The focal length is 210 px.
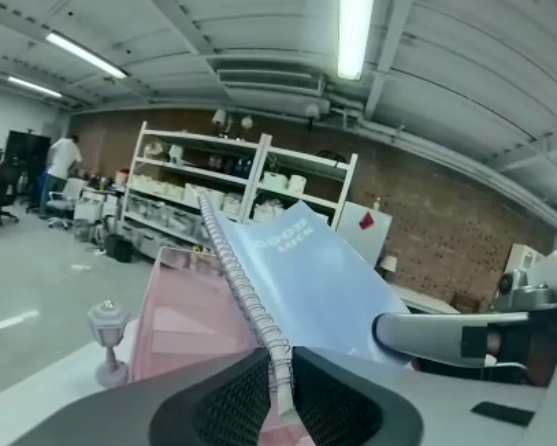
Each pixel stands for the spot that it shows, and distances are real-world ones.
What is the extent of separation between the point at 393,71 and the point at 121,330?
264.2 centimetres

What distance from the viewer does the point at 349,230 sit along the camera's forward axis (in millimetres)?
2071

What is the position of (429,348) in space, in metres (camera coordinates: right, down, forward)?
(0.097, 0.078, 0.101)

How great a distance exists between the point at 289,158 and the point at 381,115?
150.7 cm

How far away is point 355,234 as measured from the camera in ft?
6.76

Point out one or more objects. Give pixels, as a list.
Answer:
- notebook (308, 271)
- organizer (178, 318)

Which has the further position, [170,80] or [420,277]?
[170,80]

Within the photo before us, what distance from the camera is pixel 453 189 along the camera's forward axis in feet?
7.74

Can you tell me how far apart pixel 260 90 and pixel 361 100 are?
125.2 centimetres

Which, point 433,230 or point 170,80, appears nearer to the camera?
point 433,230

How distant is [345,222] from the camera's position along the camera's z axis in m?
2.08

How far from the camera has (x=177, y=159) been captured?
2.50 meters

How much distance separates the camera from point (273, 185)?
89.65 inches

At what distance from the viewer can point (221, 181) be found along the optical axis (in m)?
2.83

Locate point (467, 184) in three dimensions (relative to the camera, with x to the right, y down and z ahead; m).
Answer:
(2.615, -0.611, 2.311)

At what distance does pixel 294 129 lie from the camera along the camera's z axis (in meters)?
2.81

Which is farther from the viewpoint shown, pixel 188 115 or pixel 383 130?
pixel 188 115

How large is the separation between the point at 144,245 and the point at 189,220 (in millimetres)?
809
